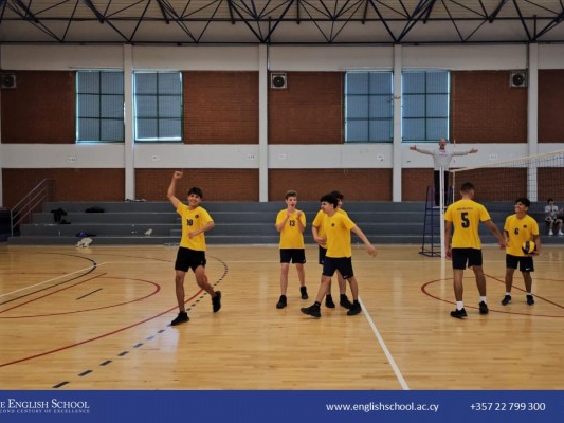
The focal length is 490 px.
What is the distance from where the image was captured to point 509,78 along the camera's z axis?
21486 mm

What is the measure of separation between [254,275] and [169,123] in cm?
1332

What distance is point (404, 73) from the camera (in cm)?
2209

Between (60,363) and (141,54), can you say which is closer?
(60,363)

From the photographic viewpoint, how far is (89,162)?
22.7m

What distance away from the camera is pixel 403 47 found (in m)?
21.8

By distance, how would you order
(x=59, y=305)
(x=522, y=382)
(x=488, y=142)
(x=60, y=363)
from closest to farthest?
(x=522, y=382)
(x=60, y=363)
(x=59, y=305)
(x=488, y=142)

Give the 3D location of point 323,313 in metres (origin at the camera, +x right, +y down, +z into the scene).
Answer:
(0.60, 1.48, 7.12)

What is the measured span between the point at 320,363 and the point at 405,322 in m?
2.13

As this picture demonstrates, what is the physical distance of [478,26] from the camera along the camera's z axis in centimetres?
2054

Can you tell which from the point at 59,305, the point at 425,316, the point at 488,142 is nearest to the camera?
the point at 425,316

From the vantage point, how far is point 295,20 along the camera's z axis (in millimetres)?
21272

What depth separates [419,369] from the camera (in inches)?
181

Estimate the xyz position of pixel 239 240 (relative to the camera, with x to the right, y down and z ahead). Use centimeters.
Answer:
(-164, 114, 1948)

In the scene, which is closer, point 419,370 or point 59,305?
point 419,370

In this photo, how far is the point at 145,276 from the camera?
11279 millimetres

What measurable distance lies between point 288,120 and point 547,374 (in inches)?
745

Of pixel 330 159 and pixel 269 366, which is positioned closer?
pixel 269 366

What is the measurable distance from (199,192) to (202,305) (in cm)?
218

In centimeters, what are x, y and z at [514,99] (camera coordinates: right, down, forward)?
(1042, -500, 2150)

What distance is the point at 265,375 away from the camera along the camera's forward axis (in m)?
4.52

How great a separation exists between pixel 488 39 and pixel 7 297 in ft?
68.5

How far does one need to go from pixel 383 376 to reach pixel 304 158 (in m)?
18.2
